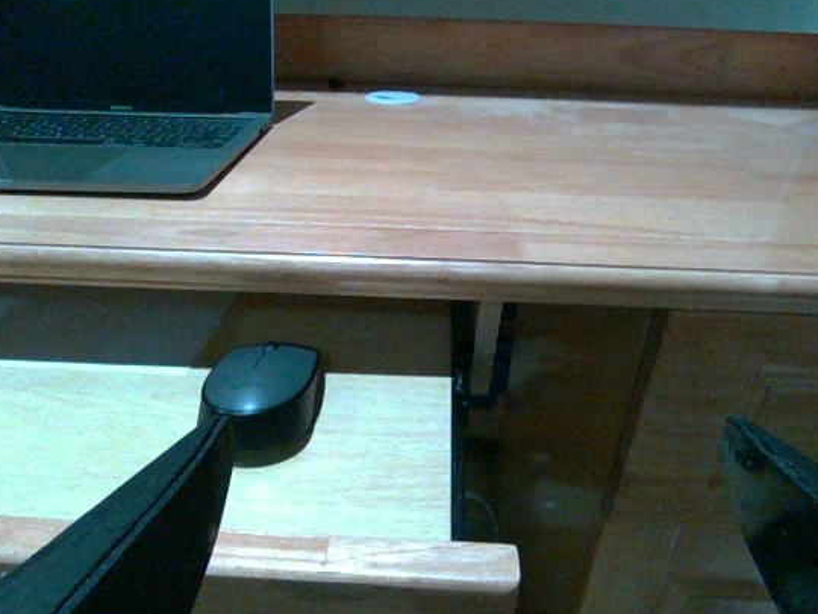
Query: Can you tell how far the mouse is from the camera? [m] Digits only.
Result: 0.287
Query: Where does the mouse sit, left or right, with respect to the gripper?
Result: left
